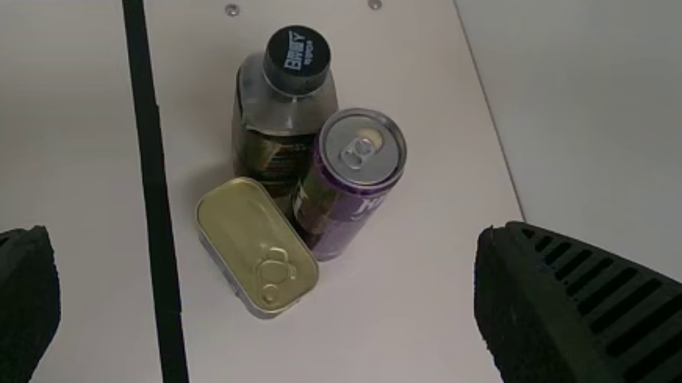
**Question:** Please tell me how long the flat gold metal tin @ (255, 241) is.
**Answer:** roughly 10.2 cm

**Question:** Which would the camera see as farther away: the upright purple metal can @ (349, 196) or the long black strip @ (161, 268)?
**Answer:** the long black strip

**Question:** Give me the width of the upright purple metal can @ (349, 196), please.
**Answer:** roughly 4.6 cm

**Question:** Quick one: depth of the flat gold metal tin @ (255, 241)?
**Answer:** roughly 44.3 cm

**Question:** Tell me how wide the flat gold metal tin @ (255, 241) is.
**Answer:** roughly 5.8 cm

